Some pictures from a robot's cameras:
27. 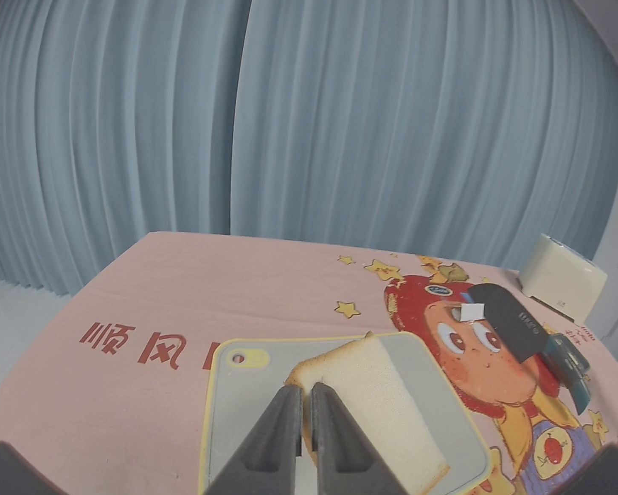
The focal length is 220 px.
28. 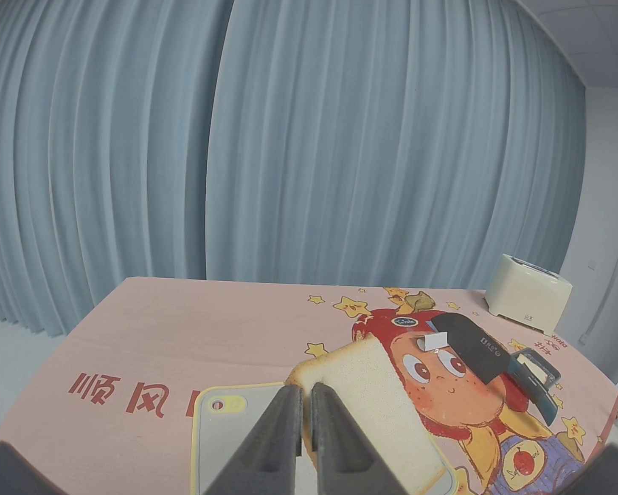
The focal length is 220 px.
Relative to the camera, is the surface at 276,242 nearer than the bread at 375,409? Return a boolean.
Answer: false
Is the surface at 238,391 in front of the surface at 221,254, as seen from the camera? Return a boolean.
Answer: true
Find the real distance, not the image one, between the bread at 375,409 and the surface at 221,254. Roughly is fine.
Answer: 97 centimetres
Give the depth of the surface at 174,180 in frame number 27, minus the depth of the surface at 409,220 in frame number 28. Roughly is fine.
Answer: -24 centimetres
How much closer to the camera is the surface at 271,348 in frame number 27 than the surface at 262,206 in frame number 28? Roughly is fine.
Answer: 72 centimetres
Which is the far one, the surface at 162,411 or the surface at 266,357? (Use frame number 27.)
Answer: the surface at 266,357
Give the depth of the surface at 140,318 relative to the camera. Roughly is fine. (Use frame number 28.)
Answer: 32 centimetres
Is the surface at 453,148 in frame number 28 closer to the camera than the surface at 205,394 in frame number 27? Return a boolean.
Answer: false
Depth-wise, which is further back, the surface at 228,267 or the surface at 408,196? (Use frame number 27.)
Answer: the surface at 408,196
